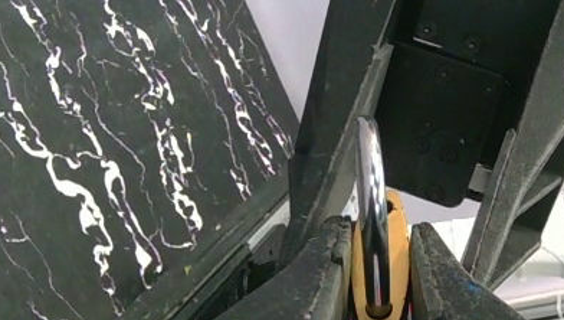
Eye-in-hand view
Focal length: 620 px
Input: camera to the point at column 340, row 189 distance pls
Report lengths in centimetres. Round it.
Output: Measured from the camera, the point at column 340, row 189 is 16 centimetres away.
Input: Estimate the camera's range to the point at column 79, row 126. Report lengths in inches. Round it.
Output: From the lens, the point at column 79, row 126 is about 21 inches away.
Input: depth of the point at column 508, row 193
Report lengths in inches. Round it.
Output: The distance from the camera to the point at column 508, row 193 is 6 inches.
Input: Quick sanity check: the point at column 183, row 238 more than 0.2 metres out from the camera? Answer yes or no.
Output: yes
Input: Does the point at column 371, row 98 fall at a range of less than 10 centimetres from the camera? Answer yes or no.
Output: no
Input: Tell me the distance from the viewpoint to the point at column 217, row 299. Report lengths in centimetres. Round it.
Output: Measured from the camera, the point at column 217, row 299 is 61 centimetres away.
